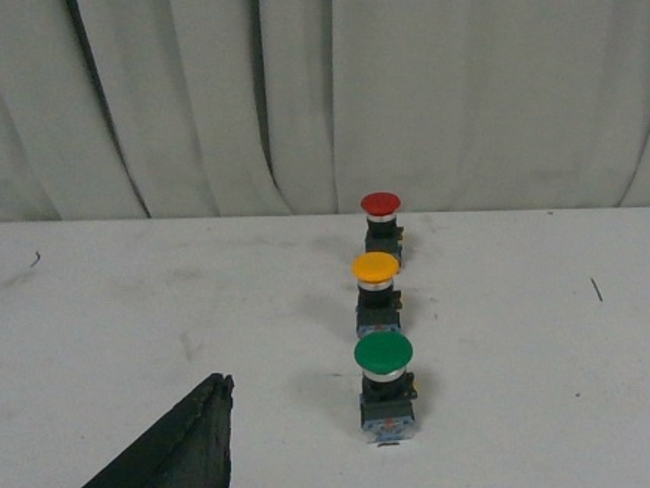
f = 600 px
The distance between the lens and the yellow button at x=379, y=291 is 47.3cm.
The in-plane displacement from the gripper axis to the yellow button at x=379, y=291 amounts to 2.7cm left and 20.1cm down.
